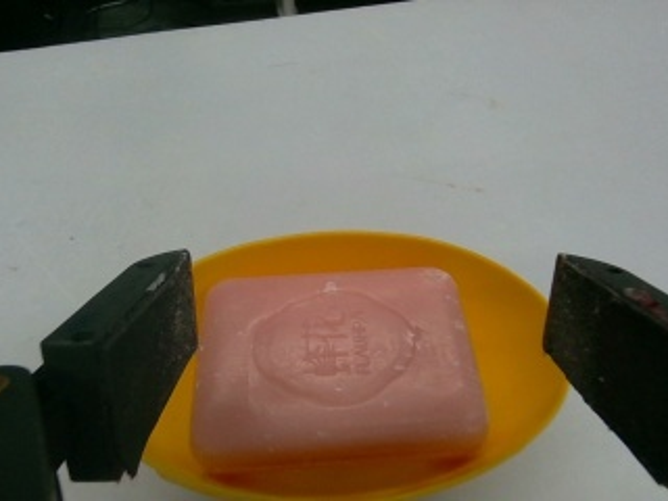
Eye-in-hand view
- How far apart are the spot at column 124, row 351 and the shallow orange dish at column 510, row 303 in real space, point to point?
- ~4.4 in
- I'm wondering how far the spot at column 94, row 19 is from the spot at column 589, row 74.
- ~52.4 in
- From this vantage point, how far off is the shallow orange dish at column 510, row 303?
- ~5.4 in
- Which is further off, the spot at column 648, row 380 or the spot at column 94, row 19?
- the spot at column 94, row 19
